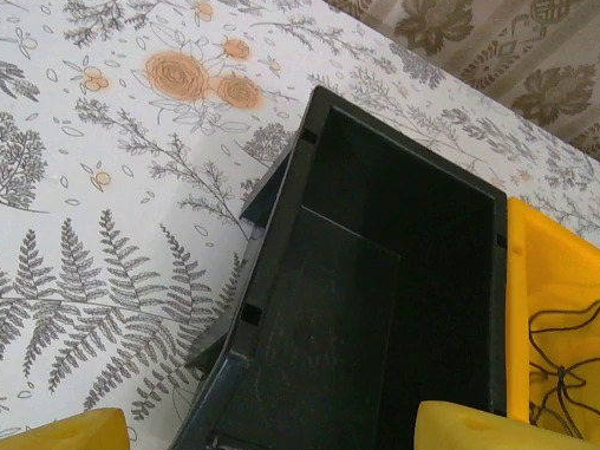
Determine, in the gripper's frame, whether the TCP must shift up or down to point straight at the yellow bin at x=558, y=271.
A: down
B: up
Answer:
A
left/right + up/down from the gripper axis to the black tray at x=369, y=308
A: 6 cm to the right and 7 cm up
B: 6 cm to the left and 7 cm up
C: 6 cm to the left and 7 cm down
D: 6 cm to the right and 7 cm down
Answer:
D
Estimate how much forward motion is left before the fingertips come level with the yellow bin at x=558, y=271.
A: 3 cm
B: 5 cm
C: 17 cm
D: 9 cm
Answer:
C
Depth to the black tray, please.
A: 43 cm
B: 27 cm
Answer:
B
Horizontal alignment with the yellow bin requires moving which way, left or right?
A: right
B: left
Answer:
A
